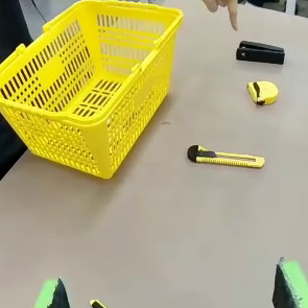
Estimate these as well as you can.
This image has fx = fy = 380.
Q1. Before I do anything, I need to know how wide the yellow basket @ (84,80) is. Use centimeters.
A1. 28.3

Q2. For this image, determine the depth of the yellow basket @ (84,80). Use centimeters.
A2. 85.2

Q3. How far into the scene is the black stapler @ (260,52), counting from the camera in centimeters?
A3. 86.9

